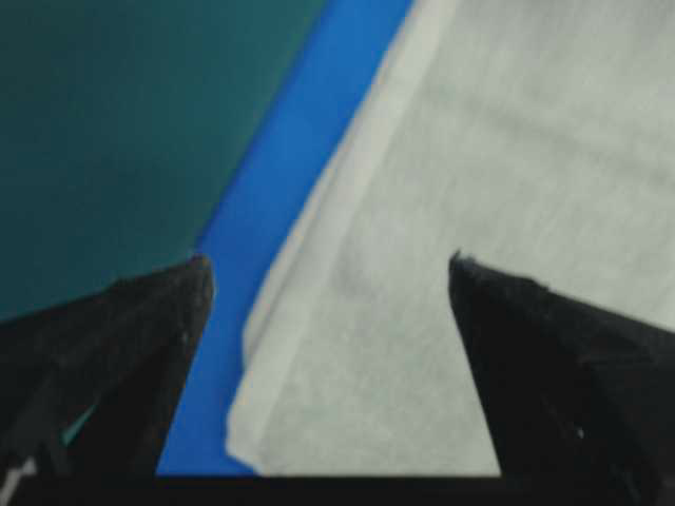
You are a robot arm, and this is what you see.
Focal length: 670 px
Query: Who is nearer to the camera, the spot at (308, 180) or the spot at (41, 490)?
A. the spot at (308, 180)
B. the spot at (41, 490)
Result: B.
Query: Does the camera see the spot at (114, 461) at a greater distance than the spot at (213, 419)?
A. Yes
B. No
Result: B.
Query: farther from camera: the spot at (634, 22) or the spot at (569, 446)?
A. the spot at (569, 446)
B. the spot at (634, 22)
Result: B.
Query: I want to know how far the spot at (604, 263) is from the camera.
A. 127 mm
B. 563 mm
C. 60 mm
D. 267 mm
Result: D.
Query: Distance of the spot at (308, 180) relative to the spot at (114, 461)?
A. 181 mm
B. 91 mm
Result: A.
